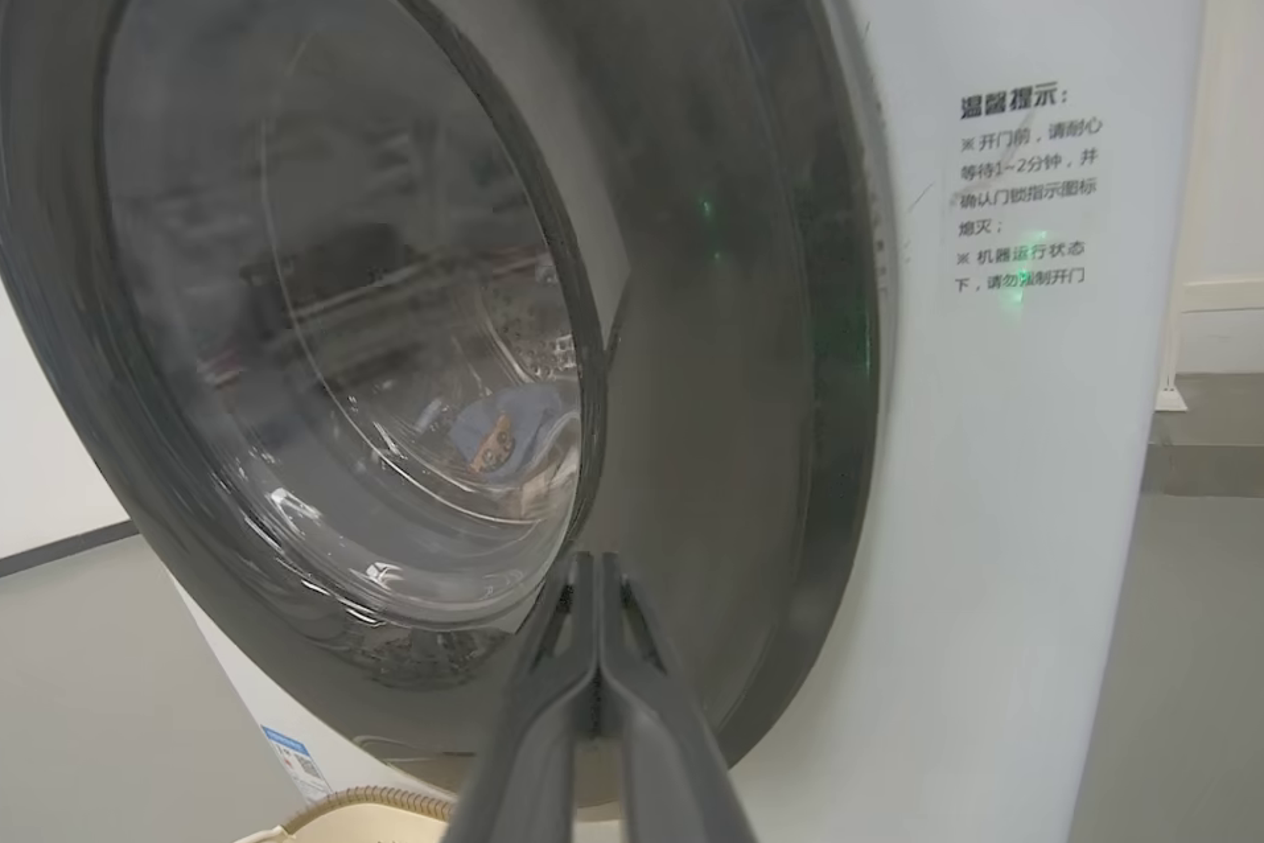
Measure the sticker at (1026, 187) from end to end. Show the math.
Physical size ≈ 4.8 cm
Endpoints: (1023, 307), (1030, 82)
Apparent size = √((1030 - 1023)² + (307 - 82)²) = 225 px
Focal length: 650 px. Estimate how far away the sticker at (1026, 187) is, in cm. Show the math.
Depth = focal length × physical size / apparent size = 650 × 4.8 / 225 = 13.9 cm
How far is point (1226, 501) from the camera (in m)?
0.746
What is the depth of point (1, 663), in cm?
101.7
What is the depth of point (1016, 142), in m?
0.138
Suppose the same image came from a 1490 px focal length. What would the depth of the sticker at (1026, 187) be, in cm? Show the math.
Depth = focal length × physical size / apparent size = 1490 × 4.8 / 225 = 31.8 cm
